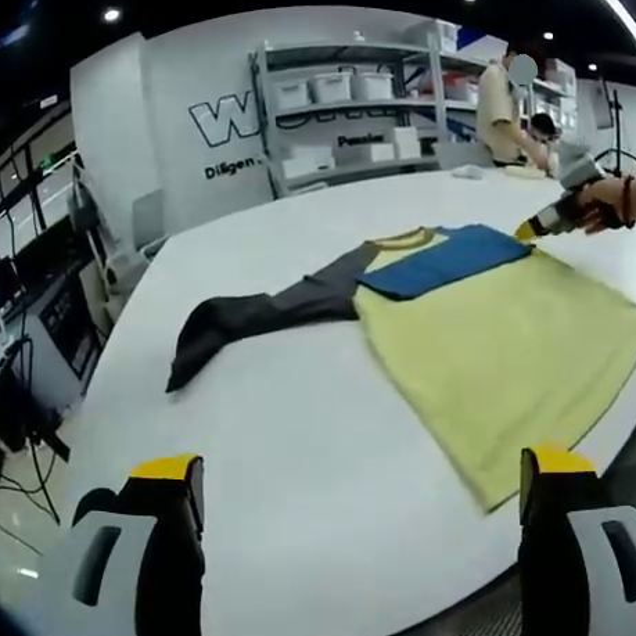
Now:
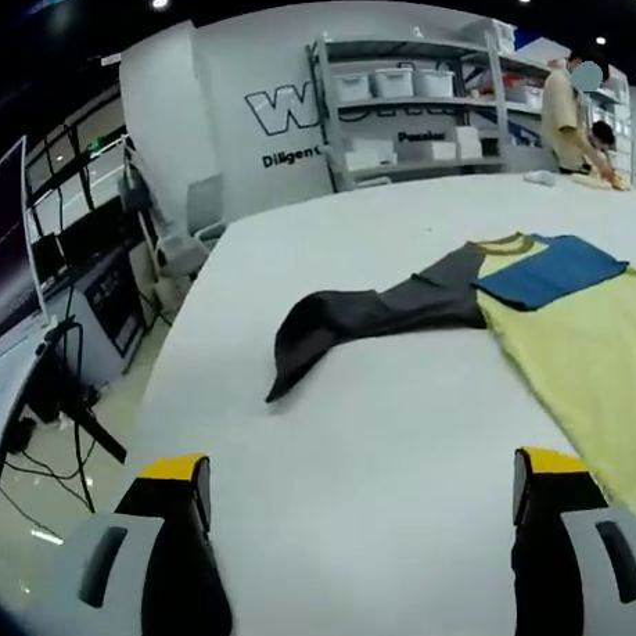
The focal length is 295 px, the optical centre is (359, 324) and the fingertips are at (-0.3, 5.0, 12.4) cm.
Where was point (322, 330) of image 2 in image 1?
[212, 332]
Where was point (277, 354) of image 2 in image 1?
[176, 353]
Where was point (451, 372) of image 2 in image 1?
[315, 360]
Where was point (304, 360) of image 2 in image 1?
[196, 357]
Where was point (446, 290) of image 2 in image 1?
[330, 287]
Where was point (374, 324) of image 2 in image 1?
[258, 324]
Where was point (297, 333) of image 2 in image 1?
[192, 335]
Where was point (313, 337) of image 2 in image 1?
[204, 338]
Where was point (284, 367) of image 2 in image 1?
[180, 364]
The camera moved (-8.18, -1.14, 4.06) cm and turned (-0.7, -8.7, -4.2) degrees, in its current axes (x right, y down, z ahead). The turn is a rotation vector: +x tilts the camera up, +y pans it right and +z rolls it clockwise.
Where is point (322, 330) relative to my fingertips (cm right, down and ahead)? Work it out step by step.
Match in image 1: (212, 332)
Lens distortion: too large to triangulate
Estimated depth ≈ 28.7 cm
Right of the camera = (x - centre x) * depth / focal length = (322 - 359) * 28.7 / 295 = -3.6 cm
Down from the camera = (y - centre y) * depth / focal length = (330 - 324) * 28.7 / 295 = 0.6 cm
Offset = (right, down, depth) - fingertips = (-3.6, 0.6, 28.7) - (-0.3, 5.0, 12.4) = (-3.3, -4.4, 16.3) cm
Would the fingertips close on that exact spot? no
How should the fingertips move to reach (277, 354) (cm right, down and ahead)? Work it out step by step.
Match in image 1: (176, 353)
Lens distortion: too large to triangulate
Estimated depth ≈ 26.3 cm
Right of the camera ≈ -7.6 cm
Down from the camera ≈ 2.7 cm
Offset = (right, down, depth) - fingertips = (-7.6, 2.7, 26.3) - (-0.3, 5.0, 12.4) = (-7.3, -2.3, 13.9) cm
Would the fingertips close on that exact spot? no
